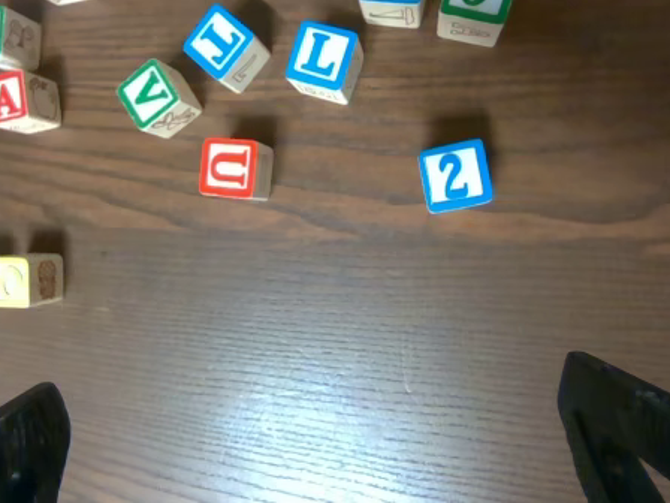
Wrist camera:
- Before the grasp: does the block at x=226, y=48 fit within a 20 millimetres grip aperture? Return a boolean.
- false
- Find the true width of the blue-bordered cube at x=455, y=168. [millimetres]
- 30 millimetres
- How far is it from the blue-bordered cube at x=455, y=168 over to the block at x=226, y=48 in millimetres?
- 131 millimetres
